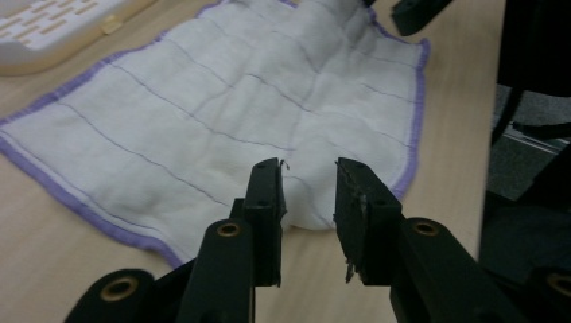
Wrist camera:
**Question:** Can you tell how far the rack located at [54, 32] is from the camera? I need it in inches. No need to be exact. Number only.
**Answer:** 8

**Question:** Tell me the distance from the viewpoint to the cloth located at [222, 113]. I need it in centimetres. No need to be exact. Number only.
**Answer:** 20

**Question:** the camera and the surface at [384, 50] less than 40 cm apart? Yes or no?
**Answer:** Yes

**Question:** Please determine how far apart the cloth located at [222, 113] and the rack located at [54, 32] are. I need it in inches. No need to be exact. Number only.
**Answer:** 6

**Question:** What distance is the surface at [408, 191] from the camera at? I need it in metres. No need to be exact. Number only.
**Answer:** 0.18

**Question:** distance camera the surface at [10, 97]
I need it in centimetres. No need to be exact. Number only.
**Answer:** 19

